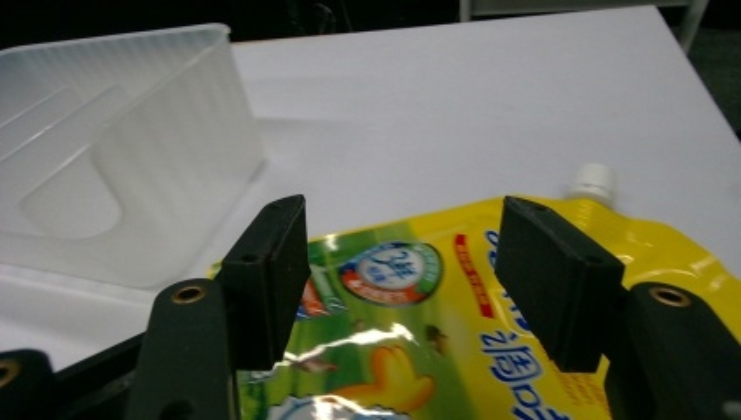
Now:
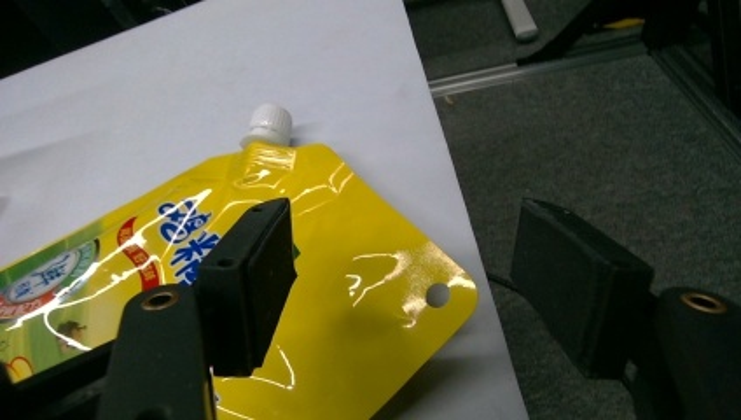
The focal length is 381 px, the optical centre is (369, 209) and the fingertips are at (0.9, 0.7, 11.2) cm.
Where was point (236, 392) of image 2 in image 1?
out of view
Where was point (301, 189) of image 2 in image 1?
[655, 266]
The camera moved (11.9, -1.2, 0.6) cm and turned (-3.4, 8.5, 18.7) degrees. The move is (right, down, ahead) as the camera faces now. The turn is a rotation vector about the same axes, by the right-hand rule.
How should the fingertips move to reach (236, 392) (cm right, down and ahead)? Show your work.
In image 1: out of view, so can't triangulate
Depth by eye: about 12.1 cm
Right of the camera = (x - centre x) * depth / focal length = (236 - 369) * 12.1 / 381 = -4.2 cm
Down from the camera = (y - centre y) * depth / focal length = (392 - 209) * 12.1 / 381 = 5.8 cm
Offset = (right, down, depth) - fingertips = (-4.2, 5.8, 12.1) - (0.9, 0.7, 11.2) = (-5.1, 5.1, 0.9) cm
Is that point where the fingertips would close? no
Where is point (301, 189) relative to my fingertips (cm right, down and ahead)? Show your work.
In image 1: (655, 266)
Lens distortion: small
Corrected for the turn = (655, 266) rotated by (3.4, -8.5, -18.7) degrees = (575, 162)
Disparity in x = 575 - 301 = 274 px
Pixels from centre = 575 - 369 = 206 px
Depth = (focal length * move right - pixels from centre * move ahead) / disparity = (381 * 11.9 - 206 * 0.6) / 274 = (4533.9 - 123.6) / 274 = 4410.3 / 274 = 16.1 cm
Right of the camera = (x - centre x) * depth / focal length = (301 - 369) * 16.1 / 381 = -2.9 cm
Down from the camera = (y - centre y) * depth / focal length = (189 - 209) * 16.1 / 381 = -0.8 cm
Offset = (right, down, depth) - fingertips = (-2.9, -0.8, 16.1) - (0.9, 0.7, 11.2) = (-3.8, -1.5, 4.9) cm
Is that point where the fingertips would close? no
